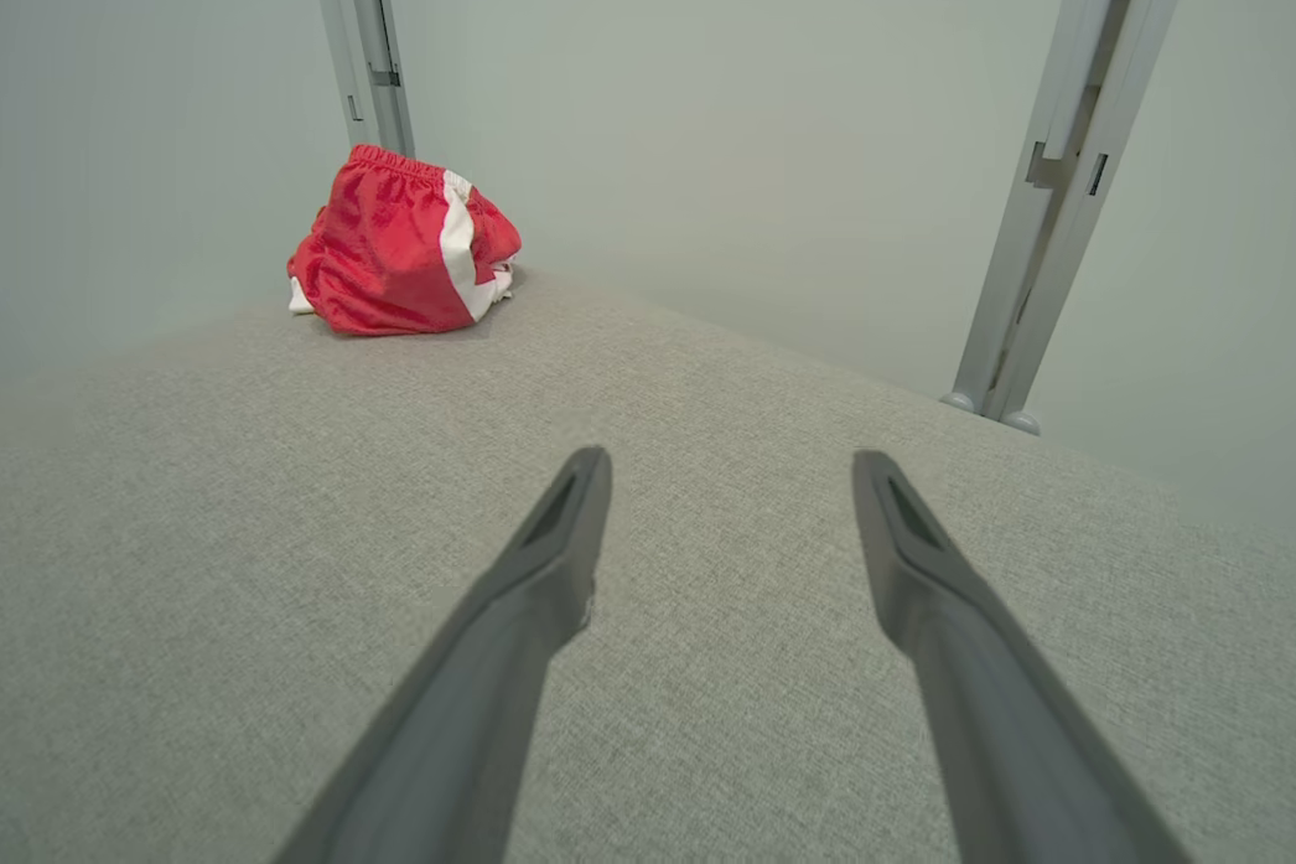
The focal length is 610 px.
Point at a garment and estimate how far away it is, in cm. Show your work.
Pixel: (398, 270)
Opposite edges: (373, 335), (443, 168)
Apparent size = sqrt((443 - 373)**2 + (335 - 168)**2) = 181 px
Real size ~ 13.1 cm
Distance from the camera = focal length * real size / apparent size = 610 * 13.1 / 181 = 44.1 cm
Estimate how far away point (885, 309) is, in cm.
70.4
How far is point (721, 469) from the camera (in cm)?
31.3
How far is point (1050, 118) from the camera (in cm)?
54.4
